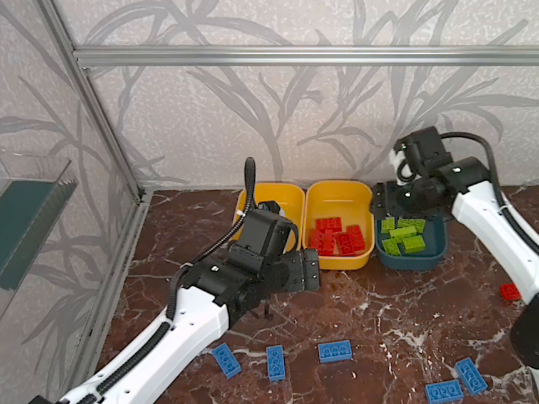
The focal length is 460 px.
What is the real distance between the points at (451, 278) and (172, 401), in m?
0.64
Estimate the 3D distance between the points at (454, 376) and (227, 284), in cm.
55.4
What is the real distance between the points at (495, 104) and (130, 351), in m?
0.94
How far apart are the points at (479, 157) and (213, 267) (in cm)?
41.9
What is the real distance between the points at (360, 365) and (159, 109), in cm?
73.8
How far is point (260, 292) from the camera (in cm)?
59.3
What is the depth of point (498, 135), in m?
1.15
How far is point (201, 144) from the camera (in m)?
1.17
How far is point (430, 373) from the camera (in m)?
0.91
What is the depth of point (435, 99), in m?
1.08
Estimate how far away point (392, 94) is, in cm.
106.3
